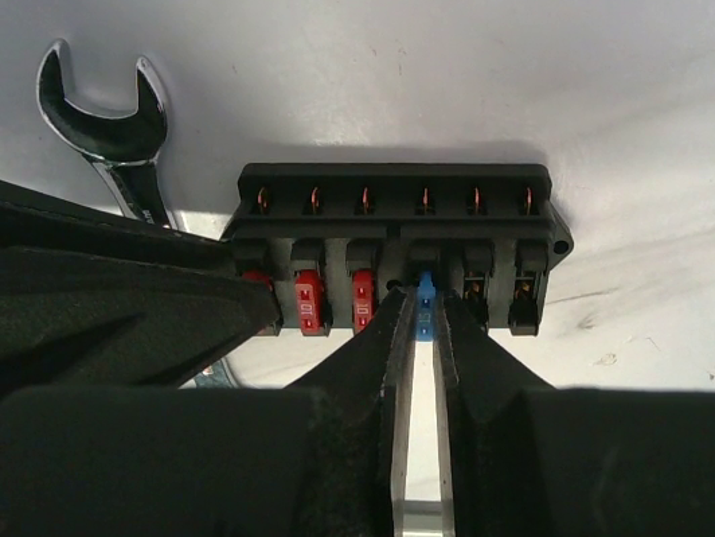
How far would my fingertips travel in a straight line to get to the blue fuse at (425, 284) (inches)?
0.2 in.
